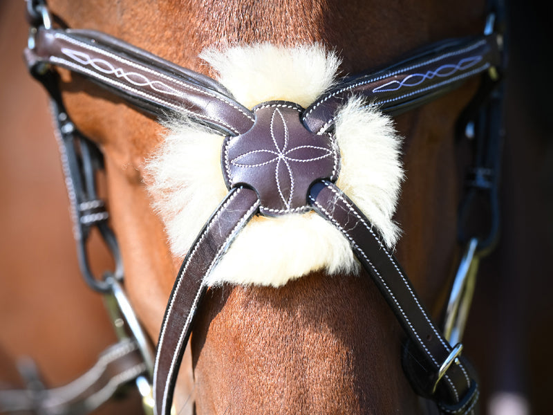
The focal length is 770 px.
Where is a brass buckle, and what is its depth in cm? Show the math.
Pixel: (448, 364)
Opposite edges: (432, 393), (461, 344)
Apparent size = √((461 - 432)² + (393 - 344)²) = 57 px
Actual size ≈ 3.2 cm
Distance from the camera = focal length × actual size / apparent size = 770 × 3.2 / 57 = 43.2 cm
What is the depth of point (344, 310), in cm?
39.6
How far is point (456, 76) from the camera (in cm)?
45.3
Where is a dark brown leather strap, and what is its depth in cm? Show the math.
Pixel: (139, 77)
Opposite edges: (36, 36), (251, 121)
Apparent size = √((251 - 36)² + (121 - 36)²) = 231 px
Actual size ≈ 12.7 cm
Distance from the camera = focal length × actual size / apparent size = 770 × 12.7 / 231 = 42.3 cm
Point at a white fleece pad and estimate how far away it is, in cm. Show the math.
Pixel: (285, 234)
Opposite edges: (163, 220), (391, 122)
Apparent size = √((391 - 163)² + (220 - 122)²) = 248 px
Actual size ≈ 12.8 cm
Distance from the camera = focal length × actual size / apparent size = 770 × 12.8 / 248 = 39.7 cm
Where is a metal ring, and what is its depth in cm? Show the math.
Pixel: (130, 321)
Opposite edges: (108, 276), (153, 373)
Apparent size = √((153 - 108)² + (373 - 276)²) = 107 px
Actual size ≈ 7.5 cm
Distance from the camera = focal length × actual size / apparent size = 770 × 7.5 / 107 = 54.0 cm
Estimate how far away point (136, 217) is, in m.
0.478
